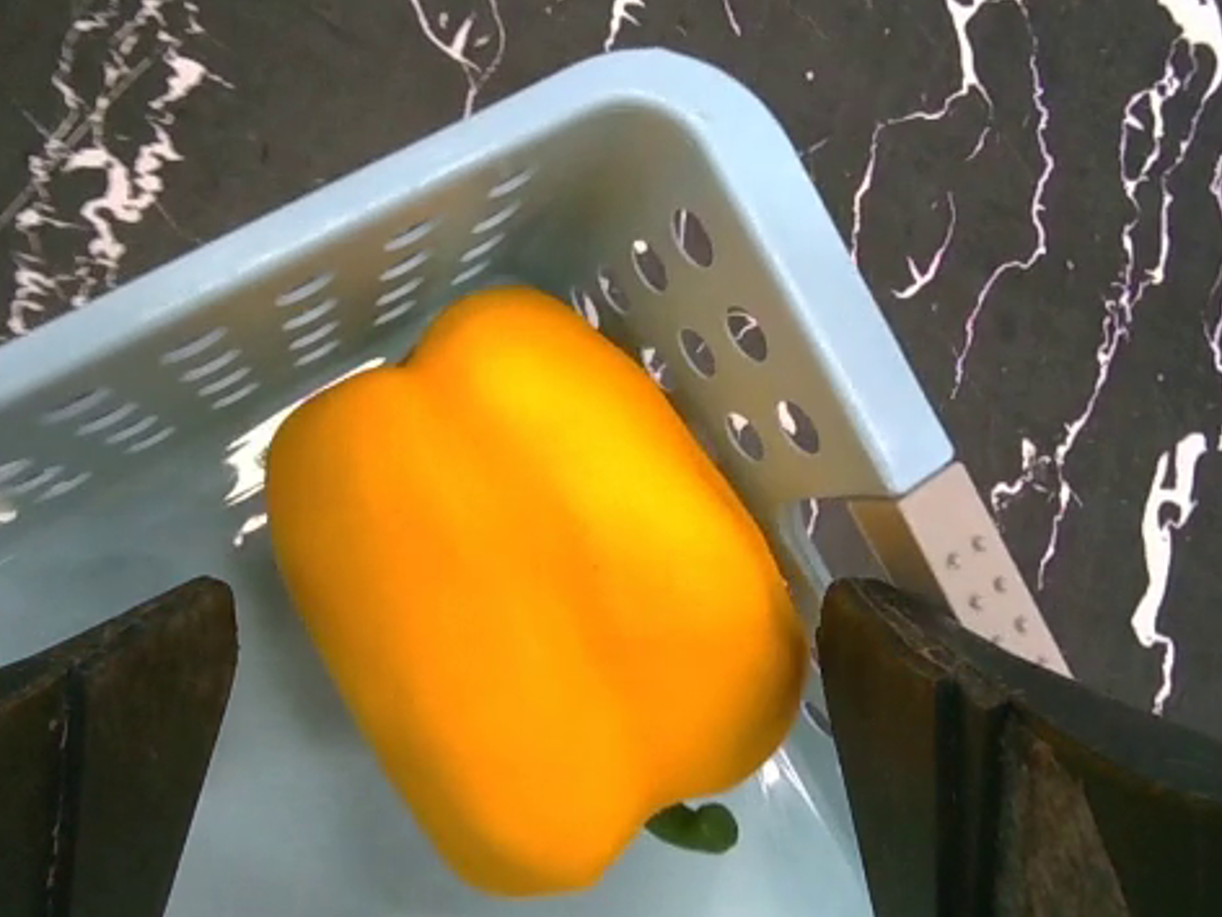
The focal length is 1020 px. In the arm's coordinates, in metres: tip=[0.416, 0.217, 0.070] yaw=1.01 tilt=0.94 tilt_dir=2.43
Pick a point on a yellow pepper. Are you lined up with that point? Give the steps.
Yellow pepper: at (539, 594)
Going straight down, the gripper lands at: (529, 595)
Error right in the image ~ -0.002 m
Error up in the image ~ 0.001 m
Image right, in the arm's axes = (cos(yaw), sin(yaw)) = (cos(1.01), sin(1.01)) = (0.532, 0.847)
Image up, in the arm's axes = (-sin(yaw), cos(yaw)) = (-0.847, 0.532)
Move = error right * image right + error up * image up = -0.002 * (0.532, 0.847) + 0.001 * (-0.847, 0.532) = (-0.002, -0.001) m
New position = tip + move = (0.416, 0.217) + (-0.002, -0.001) = (0.414, 0.216) m
Length of the move = sqrt((-0.002)**2 + (-0.001)**2) = 0.002 m
Lined up (within 0.02 m)? 0.002 < 0.02, so yes
